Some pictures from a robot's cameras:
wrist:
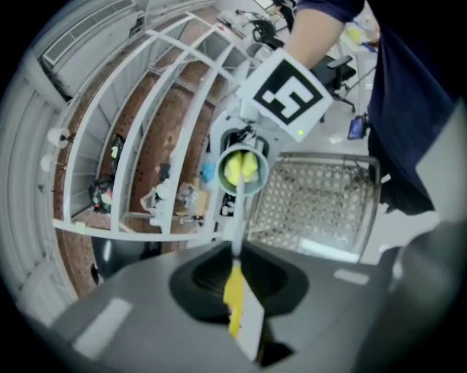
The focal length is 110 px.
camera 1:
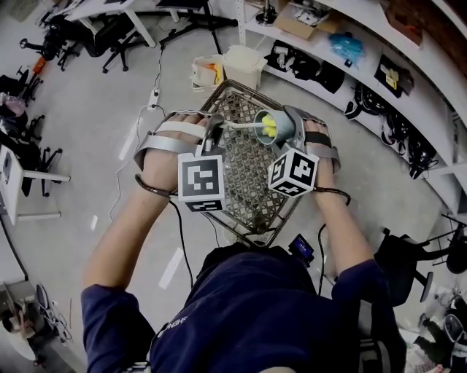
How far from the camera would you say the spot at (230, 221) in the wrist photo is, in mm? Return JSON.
{"result_mm": 1134}
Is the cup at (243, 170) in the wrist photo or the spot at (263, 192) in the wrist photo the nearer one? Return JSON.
{"result": "cup at (243, 170) in the wrist photo"}
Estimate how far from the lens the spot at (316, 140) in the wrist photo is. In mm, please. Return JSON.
{"result_mm": 968}
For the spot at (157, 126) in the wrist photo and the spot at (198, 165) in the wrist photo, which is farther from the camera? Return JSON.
{"result": "spot at (198, 165) in the wrist photo"}
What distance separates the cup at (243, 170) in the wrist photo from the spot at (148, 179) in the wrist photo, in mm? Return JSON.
{"result_mm": 1480}
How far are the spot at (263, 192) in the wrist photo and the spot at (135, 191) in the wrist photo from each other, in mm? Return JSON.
{"result_mm": 1437}
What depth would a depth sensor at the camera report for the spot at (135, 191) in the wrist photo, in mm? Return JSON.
{"result_mm": 1074}
